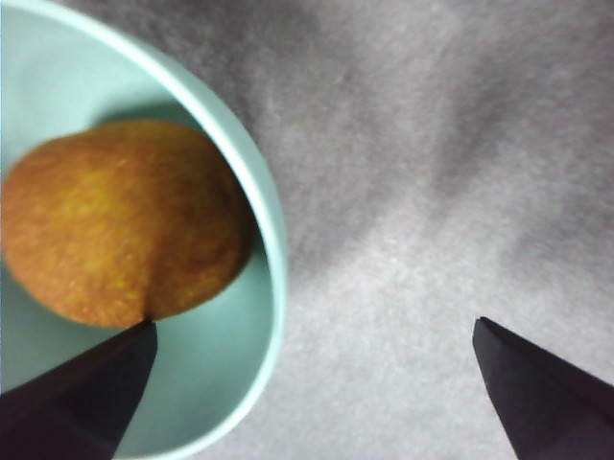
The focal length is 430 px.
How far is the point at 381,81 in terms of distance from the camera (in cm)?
12.5

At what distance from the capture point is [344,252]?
0.480 feet

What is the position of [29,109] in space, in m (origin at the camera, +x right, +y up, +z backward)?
(-0.079, 0.033, -0.120)

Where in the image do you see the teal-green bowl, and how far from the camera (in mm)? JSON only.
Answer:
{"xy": [271, 231], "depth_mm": 86}

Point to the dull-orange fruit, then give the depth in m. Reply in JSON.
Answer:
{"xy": [120, 220], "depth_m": 0.103}

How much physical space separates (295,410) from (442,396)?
0.058 metres

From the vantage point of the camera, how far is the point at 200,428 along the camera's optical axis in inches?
4.43

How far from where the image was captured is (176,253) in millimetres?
107

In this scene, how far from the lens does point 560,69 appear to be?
117mm

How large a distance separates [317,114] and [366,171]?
0.076ft

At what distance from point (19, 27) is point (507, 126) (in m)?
0.125

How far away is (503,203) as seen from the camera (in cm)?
13.2

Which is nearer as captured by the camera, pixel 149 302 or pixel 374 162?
pixel 149 302

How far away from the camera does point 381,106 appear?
0.128 meters

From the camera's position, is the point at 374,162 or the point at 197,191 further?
the point at 374,162

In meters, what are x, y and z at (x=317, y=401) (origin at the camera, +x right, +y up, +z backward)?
(0.001, -0.068, -0.171)

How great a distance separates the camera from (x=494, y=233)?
0.136 meters

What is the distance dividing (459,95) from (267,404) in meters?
0.136

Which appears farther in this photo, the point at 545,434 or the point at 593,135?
the point at 593,135
